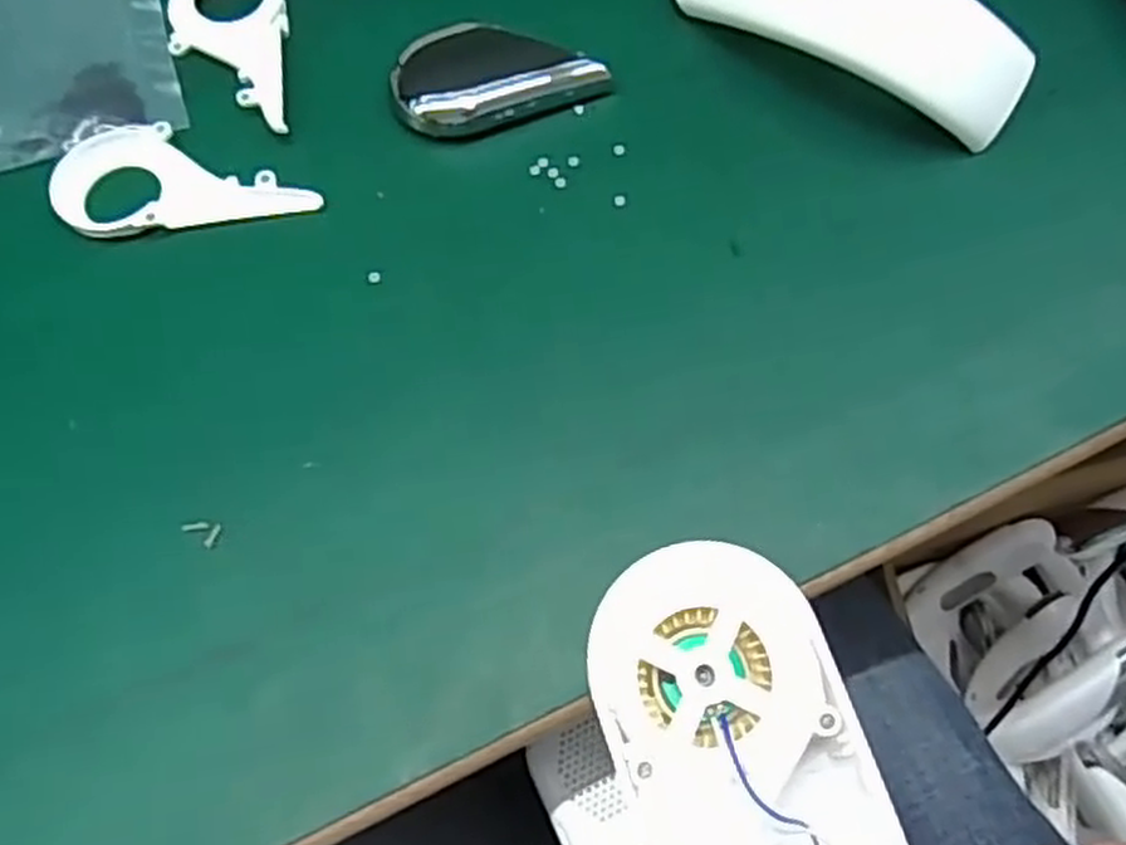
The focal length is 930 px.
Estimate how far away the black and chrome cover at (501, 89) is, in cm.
36.4
